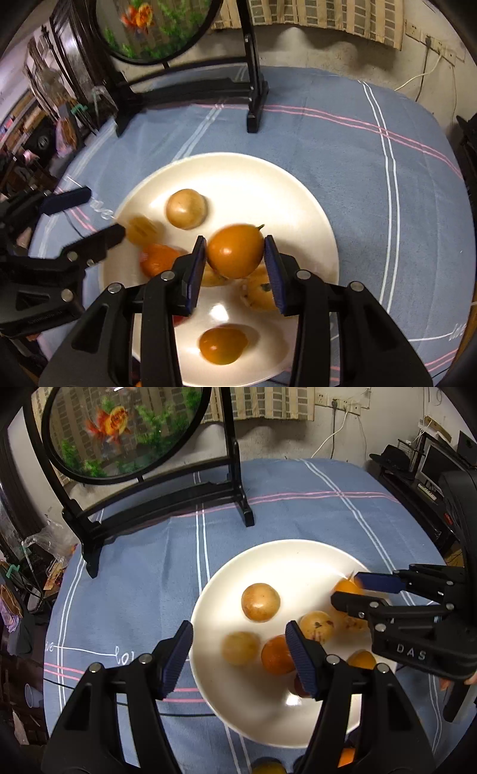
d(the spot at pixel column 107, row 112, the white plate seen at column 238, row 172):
1564 millimeters
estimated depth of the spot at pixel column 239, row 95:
299 millimeters
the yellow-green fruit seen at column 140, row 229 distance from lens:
178 millimeters
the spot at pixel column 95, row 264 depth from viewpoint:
86 millimeters
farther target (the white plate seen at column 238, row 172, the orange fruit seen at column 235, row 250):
The white plate
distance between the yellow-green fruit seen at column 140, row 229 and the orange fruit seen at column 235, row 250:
131 millimeters
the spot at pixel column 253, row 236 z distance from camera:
104 millimeters
